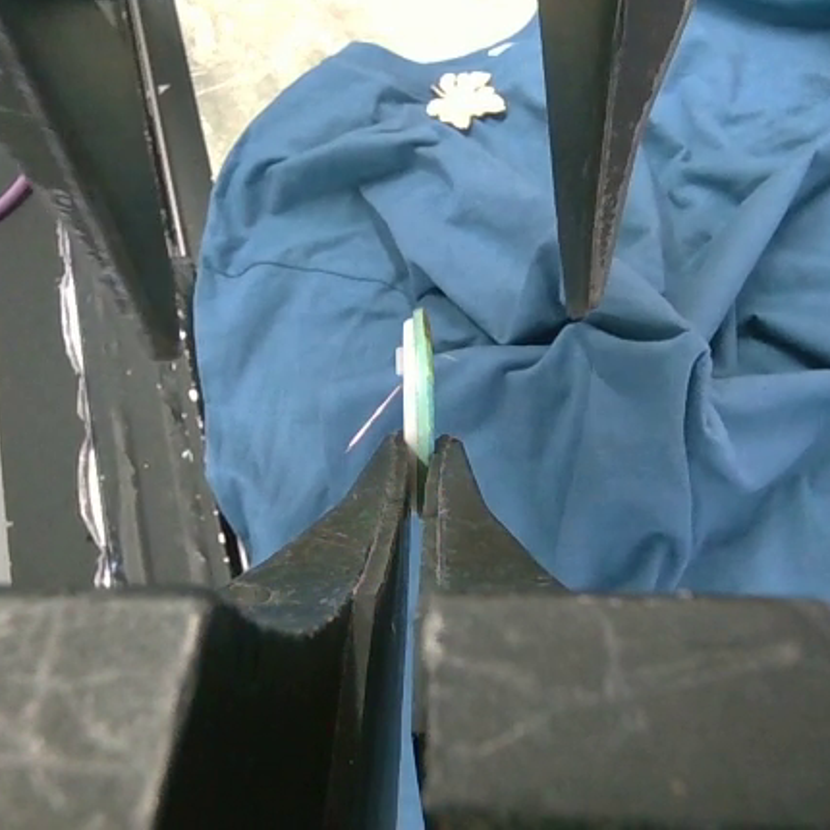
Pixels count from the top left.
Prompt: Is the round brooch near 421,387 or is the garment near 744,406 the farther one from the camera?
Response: garment

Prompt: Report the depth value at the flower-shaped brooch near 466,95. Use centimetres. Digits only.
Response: 43.3

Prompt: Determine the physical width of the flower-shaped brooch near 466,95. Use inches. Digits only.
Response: 1.6

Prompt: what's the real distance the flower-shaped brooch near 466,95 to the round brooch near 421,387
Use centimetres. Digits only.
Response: 33.2

